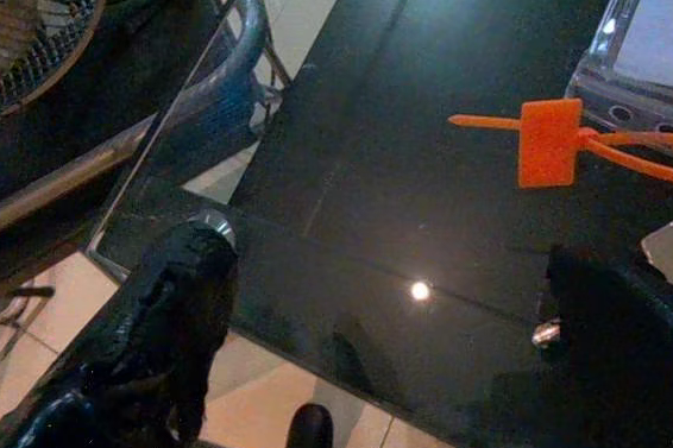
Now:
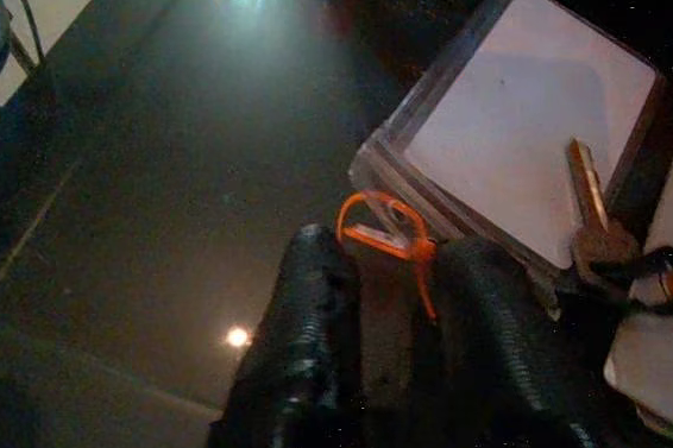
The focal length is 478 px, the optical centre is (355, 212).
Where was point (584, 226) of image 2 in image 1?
out of view
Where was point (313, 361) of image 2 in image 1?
on the gripper
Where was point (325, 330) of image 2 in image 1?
on the gripper
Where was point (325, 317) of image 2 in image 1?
on the gripper
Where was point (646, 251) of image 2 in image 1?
out of view
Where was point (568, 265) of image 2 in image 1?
out of view
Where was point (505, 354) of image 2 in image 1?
on the gripper
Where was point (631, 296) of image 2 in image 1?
out of view
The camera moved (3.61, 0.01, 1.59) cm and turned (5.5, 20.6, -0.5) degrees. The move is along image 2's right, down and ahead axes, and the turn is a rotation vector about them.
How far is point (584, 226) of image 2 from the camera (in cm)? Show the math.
Match in image 1: out of view, so can't triangulate
Estimated depth ≈ 11.7 cm
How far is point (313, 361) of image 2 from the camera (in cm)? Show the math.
Match in image 1: it moves with the camera, so can't triangulate
Estimated depth ≈ 6.3 cm
